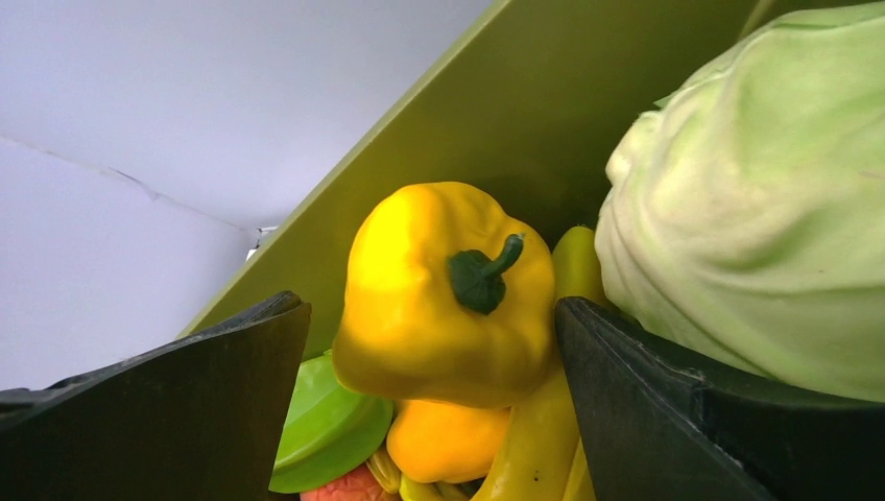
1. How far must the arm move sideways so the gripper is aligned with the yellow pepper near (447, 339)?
Right 0.5 centimetres.
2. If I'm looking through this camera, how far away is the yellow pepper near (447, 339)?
12.1 centimetres.
